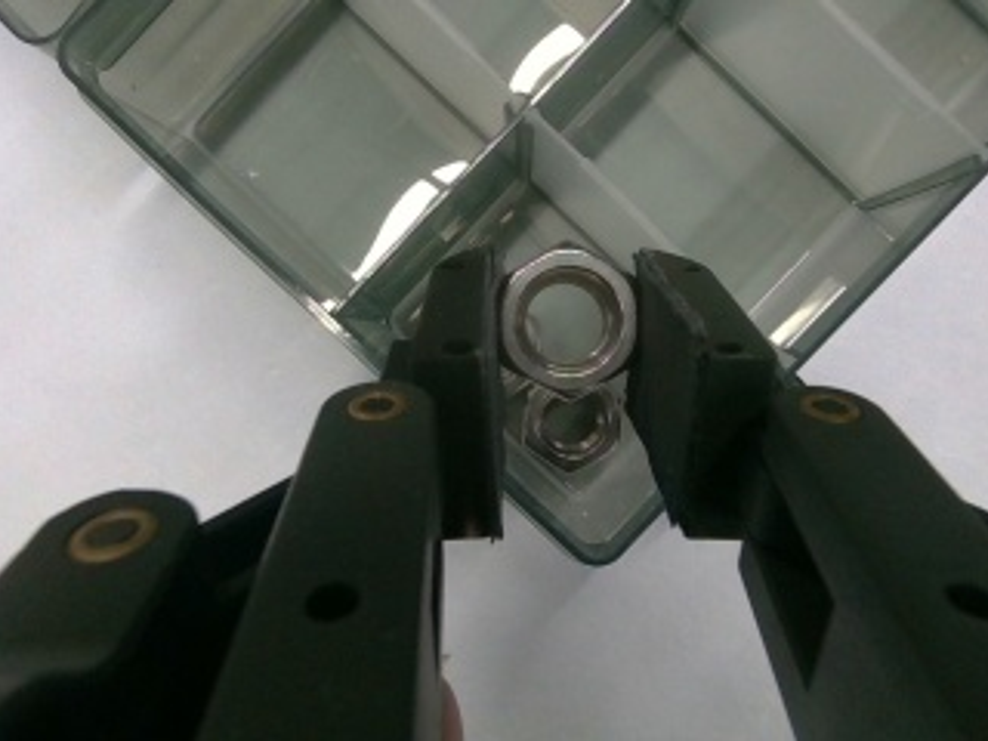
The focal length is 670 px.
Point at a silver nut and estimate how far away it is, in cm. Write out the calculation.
Pixel: (569, 424)
Edges: (523, 429), (619, 429)
Size in pixels = 619 - 523 = 96 px
Physical size ≈ 2.2 cm
Distance from the camera = focal length · physical size / size in pixels = 670 · 2.2 / 96 = 15.4 cm
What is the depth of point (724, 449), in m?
0.09
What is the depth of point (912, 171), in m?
0.13
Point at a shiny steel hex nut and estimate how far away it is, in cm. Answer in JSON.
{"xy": [566, 267], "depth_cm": 10.5}
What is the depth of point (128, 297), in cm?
15.3
